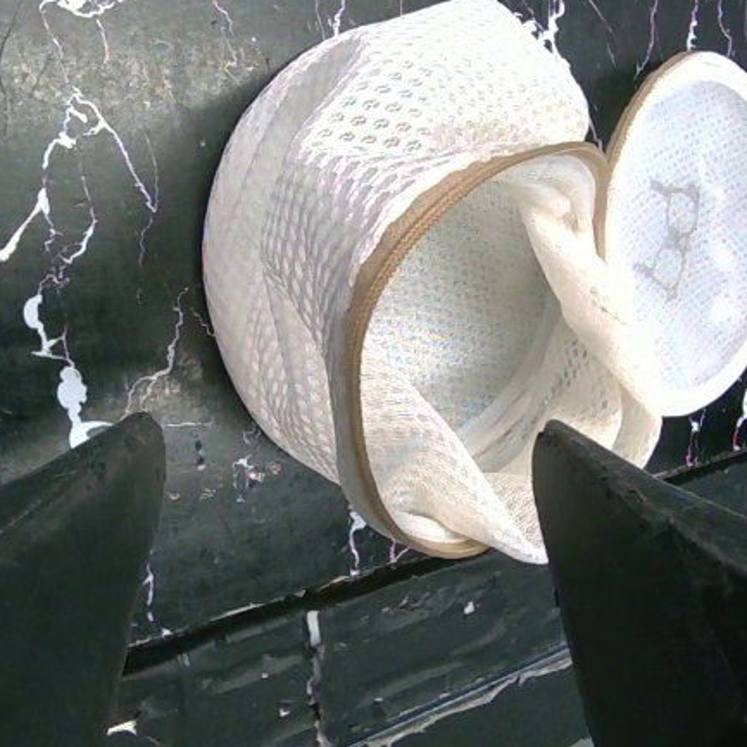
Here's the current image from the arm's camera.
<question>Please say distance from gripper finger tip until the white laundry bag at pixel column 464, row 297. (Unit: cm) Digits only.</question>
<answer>15.3</answer>
